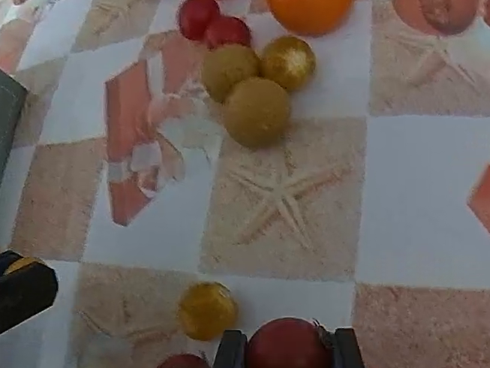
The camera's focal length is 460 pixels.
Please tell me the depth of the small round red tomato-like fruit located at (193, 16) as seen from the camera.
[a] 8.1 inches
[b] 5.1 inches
a
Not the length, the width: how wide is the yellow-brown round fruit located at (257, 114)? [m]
0.026 metres
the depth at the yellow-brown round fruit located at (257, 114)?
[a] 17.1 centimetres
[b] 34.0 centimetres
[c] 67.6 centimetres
a
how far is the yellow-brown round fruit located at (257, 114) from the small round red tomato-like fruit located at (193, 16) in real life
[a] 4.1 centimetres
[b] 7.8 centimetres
b
